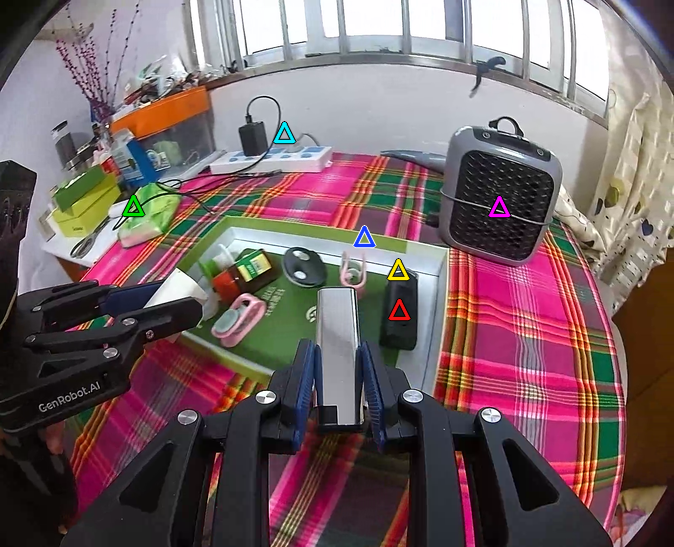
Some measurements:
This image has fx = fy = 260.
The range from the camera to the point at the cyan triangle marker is 57.8cm.
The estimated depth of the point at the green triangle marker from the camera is 34.6cm.
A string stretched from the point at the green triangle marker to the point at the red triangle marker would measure 46.7cm.
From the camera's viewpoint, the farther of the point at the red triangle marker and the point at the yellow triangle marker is the point at the yellow triangle marker.
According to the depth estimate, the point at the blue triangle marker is 22.8cm from the camera.
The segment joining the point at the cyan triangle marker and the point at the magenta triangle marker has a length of 57.2cm.
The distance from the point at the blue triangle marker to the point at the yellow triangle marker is 4.3cm.
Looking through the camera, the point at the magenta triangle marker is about 19.3cm away.
